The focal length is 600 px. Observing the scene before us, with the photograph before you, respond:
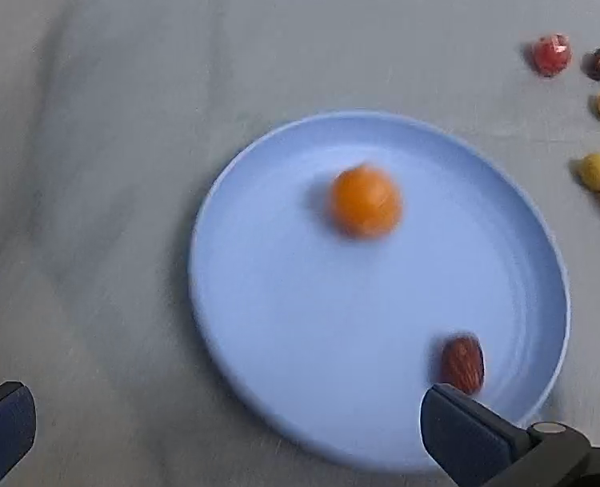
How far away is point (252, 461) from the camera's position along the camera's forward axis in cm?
25.5

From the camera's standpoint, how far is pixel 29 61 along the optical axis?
0.804 ft

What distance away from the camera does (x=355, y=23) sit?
1.391 ft

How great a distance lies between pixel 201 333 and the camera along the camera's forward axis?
281 millimetres

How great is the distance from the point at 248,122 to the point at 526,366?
0.702 feet

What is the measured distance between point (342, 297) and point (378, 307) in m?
0.019

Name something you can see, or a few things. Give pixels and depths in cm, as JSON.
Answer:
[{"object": "orange fruit", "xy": [363, 198], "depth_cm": 30.8}, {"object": "blue plate", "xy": [274, 270], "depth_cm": 30.1}, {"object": "dark red date", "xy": [463, 362], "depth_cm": 28.0}]

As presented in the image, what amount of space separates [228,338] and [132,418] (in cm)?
5.7

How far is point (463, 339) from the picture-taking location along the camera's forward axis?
0.942 feet

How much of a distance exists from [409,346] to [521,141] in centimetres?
18.3

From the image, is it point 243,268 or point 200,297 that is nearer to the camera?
point 200,297

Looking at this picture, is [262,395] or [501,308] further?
[501,308]

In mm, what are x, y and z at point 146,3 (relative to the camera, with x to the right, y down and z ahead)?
(-109, -176, 400)

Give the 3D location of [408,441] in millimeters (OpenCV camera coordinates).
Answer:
(52, 92, 265)

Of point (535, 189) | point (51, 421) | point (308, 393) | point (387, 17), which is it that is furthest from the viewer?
point (387, 17)

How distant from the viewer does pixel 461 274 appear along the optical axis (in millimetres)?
320

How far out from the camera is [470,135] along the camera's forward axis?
384 mm

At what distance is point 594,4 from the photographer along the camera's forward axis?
19.65 inches
